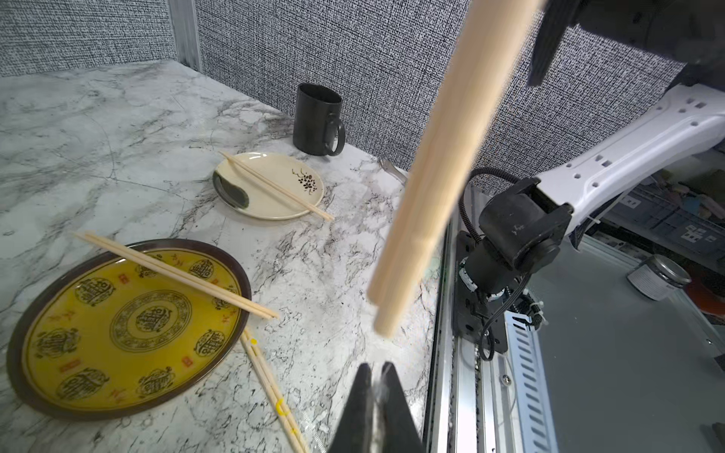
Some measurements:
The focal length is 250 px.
Input: Is the straight-line separation between the yellow plate @ (119, 335) and the gripper's fingertips at most 5.3 inches?
Output: nope
Input: For the black mug @ (318, 125) to reach the yellow plate @ (119, 335), which depth direction relative to the camera is needed: farther or closer?
Output: closer
Input: I need the gripper to get closer to the black mug @ (318, 125). In the image, should it go down or up?
Output: up
